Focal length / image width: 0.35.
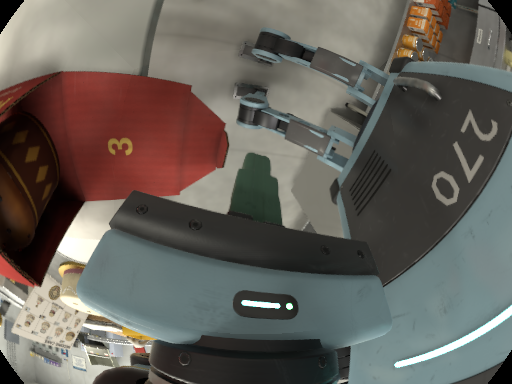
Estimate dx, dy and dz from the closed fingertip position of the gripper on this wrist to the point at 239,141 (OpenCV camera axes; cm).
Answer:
(-10.2, -29.1, 94.3)

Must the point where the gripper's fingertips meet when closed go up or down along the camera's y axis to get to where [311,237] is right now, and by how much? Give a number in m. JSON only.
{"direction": "down", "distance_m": 0.042}

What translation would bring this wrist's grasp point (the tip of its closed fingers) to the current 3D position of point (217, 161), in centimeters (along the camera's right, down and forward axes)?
(-3.5, -0.5, 1.0)

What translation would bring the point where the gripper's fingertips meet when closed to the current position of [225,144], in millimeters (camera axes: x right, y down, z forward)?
(-25, -16, -8)

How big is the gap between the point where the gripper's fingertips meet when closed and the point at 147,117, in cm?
9.6

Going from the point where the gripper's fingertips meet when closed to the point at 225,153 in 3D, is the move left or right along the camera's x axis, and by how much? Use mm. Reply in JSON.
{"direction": "left", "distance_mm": 25}

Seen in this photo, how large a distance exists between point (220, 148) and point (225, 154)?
0.037 feet

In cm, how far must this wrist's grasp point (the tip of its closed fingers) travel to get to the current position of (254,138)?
101.0

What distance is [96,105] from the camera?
87mm

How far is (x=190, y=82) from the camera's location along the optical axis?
76.1 cm

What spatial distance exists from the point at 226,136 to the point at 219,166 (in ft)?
0.096

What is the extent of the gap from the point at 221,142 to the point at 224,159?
1.6 centimetres

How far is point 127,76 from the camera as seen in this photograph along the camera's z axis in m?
0.085

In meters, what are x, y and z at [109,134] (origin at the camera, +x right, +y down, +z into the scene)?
(-0.116, -0.046, 0.106)

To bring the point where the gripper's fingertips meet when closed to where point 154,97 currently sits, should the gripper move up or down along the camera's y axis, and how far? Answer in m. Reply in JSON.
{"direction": "up", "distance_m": 0.044}

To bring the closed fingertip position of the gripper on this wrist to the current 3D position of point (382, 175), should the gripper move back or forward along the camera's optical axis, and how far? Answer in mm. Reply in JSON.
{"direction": "forward", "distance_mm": 58}

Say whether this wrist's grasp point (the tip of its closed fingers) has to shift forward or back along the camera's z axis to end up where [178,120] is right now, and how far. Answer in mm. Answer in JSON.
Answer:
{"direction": "back", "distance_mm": 29}

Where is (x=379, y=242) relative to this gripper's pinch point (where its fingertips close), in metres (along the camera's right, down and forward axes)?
(0.146, 0.083, 0.022)

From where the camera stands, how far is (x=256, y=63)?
788 mm

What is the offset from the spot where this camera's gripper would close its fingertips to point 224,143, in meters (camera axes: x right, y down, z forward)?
(-0.026, -0.017, -0.006)
